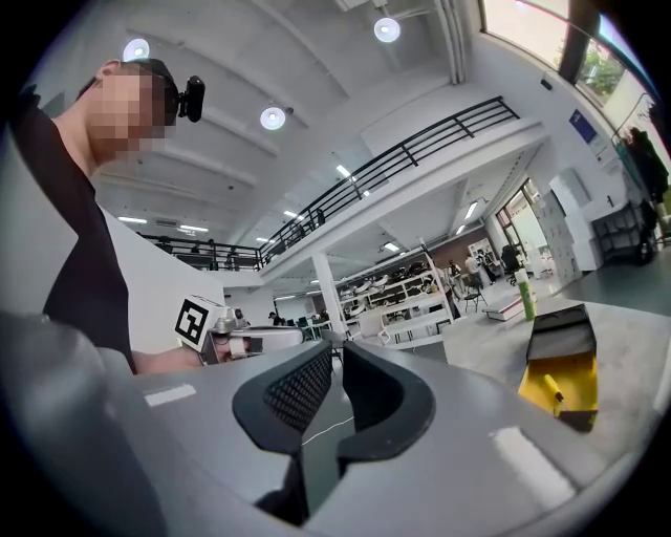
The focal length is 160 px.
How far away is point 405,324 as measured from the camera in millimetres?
2930

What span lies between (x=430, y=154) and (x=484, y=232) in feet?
14.47

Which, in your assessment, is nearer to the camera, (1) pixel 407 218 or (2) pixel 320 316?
(1) pixel 407 218

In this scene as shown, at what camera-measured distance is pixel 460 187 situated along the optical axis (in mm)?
2716

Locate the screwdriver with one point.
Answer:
(550,383)

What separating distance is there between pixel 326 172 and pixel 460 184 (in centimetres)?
457.0

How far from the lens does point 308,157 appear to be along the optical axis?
4.39 metres

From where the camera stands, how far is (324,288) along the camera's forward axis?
11.511 feet

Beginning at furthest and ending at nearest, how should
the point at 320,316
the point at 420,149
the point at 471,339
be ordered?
1. the point at 320,316
2. the point at 420,149
3. the point at 471,339

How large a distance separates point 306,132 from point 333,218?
3401 millimetres

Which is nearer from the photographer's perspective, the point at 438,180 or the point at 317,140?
the point at 438,180

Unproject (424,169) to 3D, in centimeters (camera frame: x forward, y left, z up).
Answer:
(232.1, -149.3, 163.2)

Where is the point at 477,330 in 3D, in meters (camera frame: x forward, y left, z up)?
(0.655, -0.756, -0.367)

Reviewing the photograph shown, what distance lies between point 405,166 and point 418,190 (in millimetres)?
759

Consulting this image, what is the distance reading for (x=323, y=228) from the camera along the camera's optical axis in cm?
345.0

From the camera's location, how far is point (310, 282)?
6.25 m

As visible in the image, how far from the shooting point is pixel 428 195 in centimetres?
248.8

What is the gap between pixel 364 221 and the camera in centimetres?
302.0
